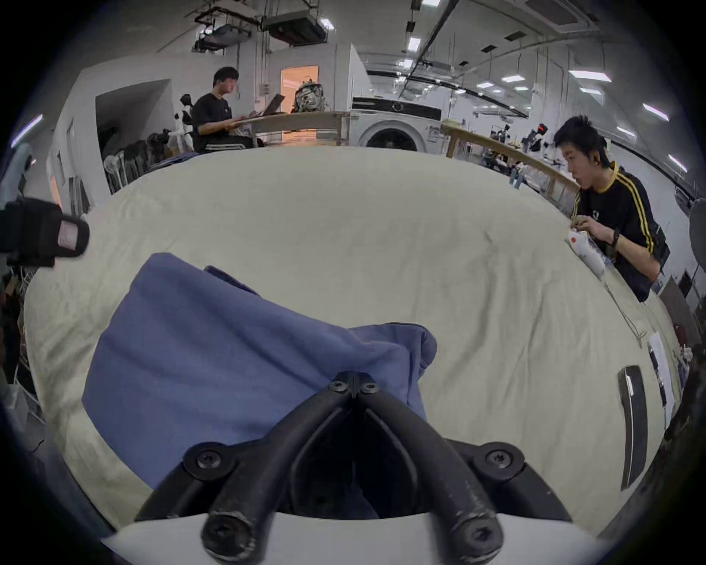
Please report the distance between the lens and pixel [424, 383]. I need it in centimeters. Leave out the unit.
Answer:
12.1
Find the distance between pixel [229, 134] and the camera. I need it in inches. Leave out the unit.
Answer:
50.4
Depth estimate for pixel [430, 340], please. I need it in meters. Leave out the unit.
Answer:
0.132
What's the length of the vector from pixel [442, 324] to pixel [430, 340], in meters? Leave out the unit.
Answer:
0.030
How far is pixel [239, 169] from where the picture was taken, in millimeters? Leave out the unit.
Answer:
463
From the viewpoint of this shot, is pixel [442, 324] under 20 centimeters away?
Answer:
yes
